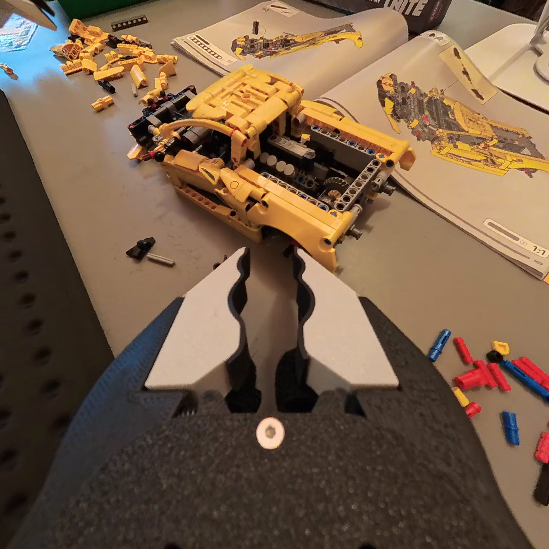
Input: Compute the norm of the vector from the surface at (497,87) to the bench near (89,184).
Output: approx. 45.2 centimetres
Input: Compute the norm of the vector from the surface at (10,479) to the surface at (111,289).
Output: approx. 10.9 centimetres
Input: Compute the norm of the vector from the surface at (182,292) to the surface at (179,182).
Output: approx. 9.8 centimetres
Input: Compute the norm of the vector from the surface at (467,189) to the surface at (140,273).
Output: approx. 28.7 centimetres
